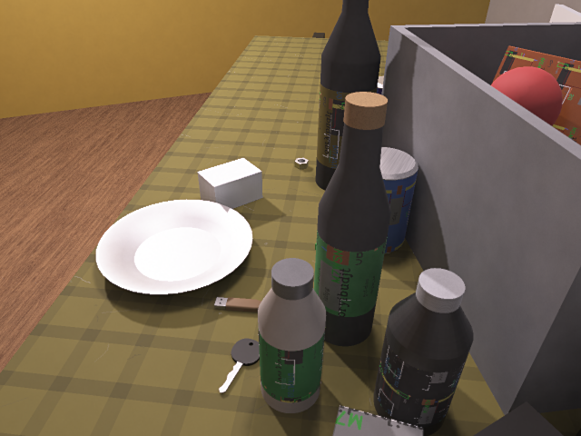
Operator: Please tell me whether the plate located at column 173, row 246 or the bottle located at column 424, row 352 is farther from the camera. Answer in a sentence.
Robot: Of the plate located at column 173, row 246 and the bottle located at column 424, row 352, the one with the larger depth is the plate.
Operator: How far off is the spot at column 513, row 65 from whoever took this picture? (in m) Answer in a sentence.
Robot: In this image, the depth of the spot at column 513, row 65 is roughly 0.473 meters.
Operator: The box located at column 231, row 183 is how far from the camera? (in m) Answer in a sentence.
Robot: From where the picture was taken, the box located at column 231, row 183 is about 0.599 meters away.
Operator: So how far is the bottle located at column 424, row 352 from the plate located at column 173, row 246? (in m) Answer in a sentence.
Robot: Between the bottle located at column 424, row 352 and the plate located at column 173, row 246, the distance is 0.338 meters.
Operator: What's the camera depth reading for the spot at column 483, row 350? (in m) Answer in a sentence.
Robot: The camera is separated from the spot at column 483, row 350 by 0.400 meters.
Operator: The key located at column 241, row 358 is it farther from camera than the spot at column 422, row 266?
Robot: no
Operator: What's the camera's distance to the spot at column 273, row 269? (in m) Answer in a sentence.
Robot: Seen from the camera, the spot at column 273, row 269 lies at a depth of 0.320 meters.
